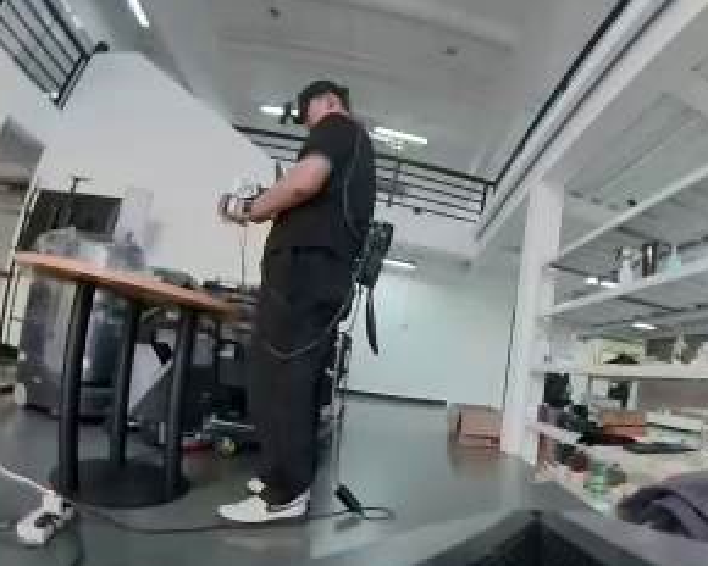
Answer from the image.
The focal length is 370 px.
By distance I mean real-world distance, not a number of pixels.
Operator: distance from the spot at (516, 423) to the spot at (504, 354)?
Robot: About 3.51m
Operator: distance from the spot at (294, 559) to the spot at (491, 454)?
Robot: About 1.96m
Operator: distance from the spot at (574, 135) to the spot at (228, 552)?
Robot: About 2.97m
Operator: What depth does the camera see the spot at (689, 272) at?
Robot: About 1.04m
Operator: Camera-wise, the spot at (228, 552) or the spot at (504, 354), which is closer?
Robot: The spot at (228, 552)
